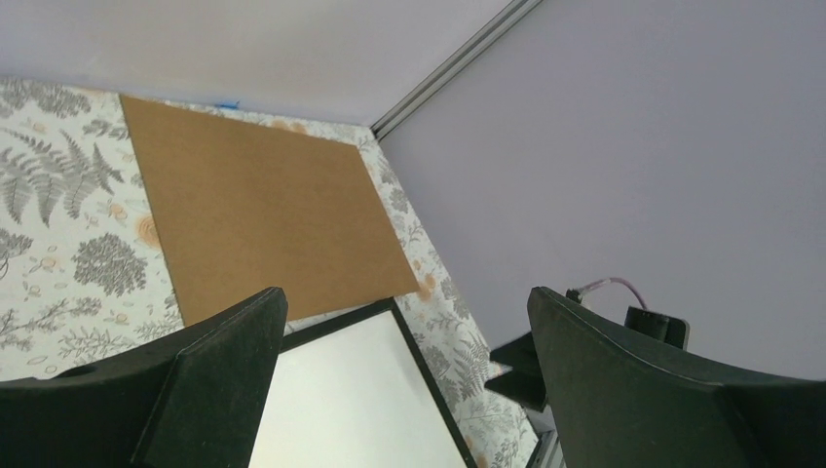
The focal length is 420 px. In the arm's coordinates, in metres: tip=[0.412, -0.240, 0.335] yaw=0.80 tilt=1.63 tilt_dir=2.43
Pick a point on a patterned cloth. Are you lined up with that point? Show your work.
Patterned cloth: pixel (87, 296)
Spot straight below the gripper: below the image
Offset right in the image ≈ -0.075 m
Offset up in the image ≈ 0.124 m
Image right, in the arm's axes = (cos(yaw), sin(yaw)) = (cos(0.80), sin(0.80)) = (0.697, 0.717)
Image up, in the arm's axes = (-sin(yaw), cos(yaw)) = (-0.717, 0.697)
Move = offset right × image right + offset up × image up = -0.075 × (0.697, 0.717) + 0.124 × (-0.717, 0.697) = (-0.141, 0.033) m
New position = tip + move = (0.412, -0.240) + (-0.141, 0.033) = (0.271, -0.207) m
Length of the move = √((-0.141)² + 0.033²) = 0.145 m
Lined up (within 0.02 m)? 0.145 ≥ 0.02, so no
